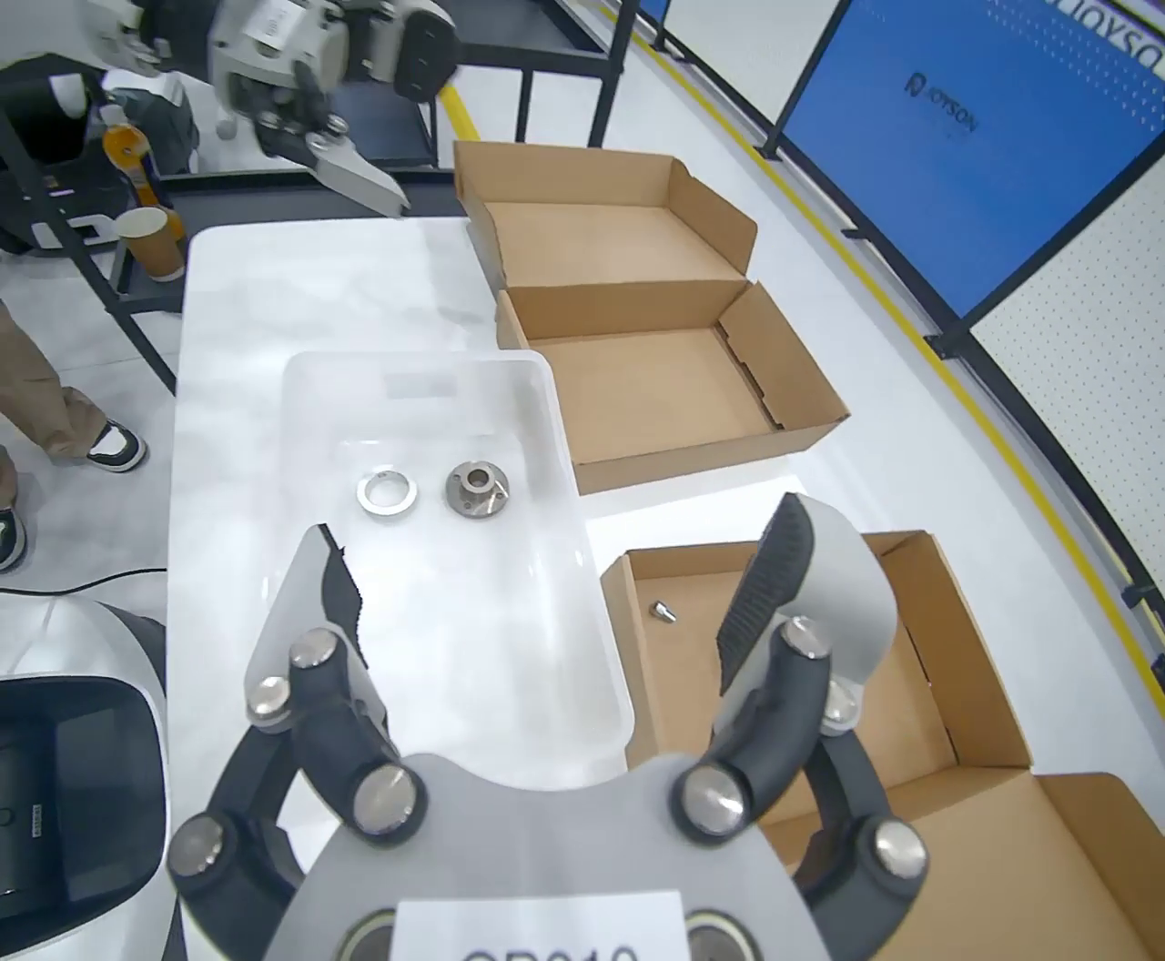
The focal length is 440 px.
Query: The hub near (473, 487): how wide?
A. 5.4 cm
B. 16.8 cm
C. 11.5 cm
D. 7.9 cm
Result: A.
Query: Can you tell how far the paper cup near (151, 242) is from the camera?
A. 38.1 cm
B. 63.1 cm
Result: B.
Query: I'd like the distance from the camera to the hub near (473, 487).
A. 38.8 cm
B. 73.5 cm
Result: A.
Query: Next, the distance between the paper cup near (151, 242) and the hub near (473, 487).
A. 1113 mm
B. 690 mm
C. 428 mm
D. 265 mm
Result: B.
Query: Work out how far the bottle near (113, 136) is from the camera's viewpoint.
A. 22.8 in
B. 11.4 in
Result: A.
